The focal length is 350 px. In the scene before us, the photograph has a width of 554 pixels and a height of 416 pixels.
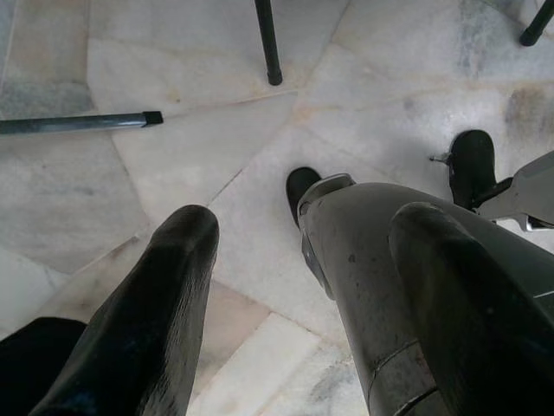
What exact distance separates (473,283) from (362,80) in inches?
21.93

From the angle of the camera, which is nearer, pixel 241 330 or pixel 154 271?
pixel 154 271

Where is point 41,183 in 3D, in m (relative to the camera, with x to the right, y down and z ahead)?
(-0.412, -0.044, 0.594)

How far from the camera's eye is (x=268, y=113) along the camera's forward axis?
0.574 meters

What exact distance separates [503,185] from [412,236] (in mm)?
488

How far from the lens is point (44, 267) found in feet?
2.012

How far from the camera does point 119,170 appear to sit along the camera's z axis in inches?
23.23

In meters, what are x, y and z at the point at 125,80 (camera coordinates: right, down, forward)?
(-0.253, -0.214, 0.570)

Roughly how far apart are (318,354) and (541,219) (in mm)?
417

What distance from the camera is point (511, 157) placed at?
0.575 metres

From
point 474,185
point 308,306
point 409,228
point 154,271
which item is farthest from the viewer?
point 308,306

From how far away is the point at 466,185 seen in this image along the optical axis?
55.2 centimetres

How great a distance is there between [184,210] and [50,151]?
622 mm

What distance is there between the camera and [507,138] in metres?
0.571

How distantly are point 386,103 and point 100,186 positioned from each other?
50.6 centimetres

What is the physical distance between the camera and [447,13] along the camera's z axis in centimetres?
54.9

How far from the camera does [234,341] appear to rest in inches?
24.75

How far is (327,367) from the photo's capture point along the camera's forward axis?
634 millimetres

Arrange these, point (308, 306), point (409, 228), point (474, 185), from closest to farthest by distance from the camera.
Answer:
point (409, 228)
point (474, 185)
point (308, 306)

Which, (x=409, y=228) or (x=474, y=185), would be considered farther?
(x=474, y=185)

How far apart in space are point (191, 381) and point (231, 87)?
1.793 feet

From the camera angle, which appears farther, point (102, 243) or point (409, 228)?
point (102, 243)

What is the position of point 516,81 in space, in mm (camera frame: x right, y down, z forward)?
(393, -210, 560)
